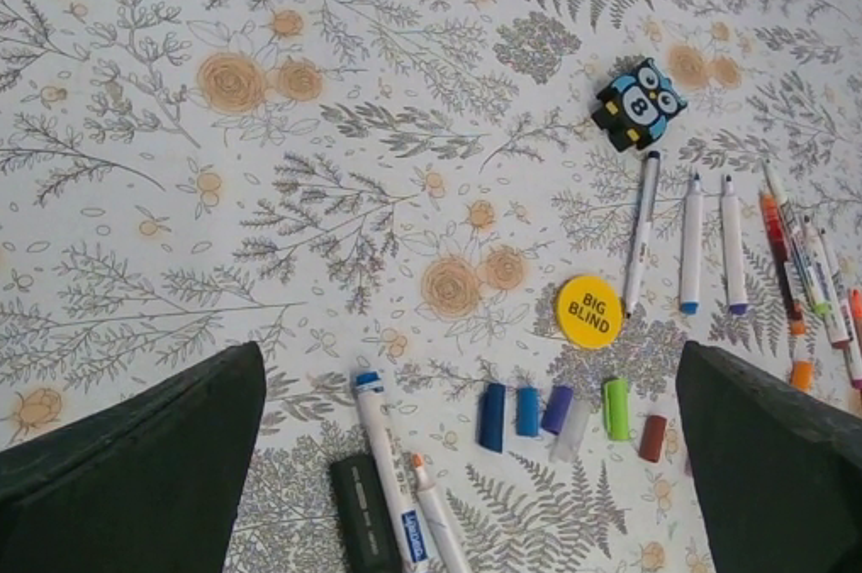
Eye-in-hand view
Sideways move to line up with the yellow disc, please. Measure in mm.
Close to 76 mm right.
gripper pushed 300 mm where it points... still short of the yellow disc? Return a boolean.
False
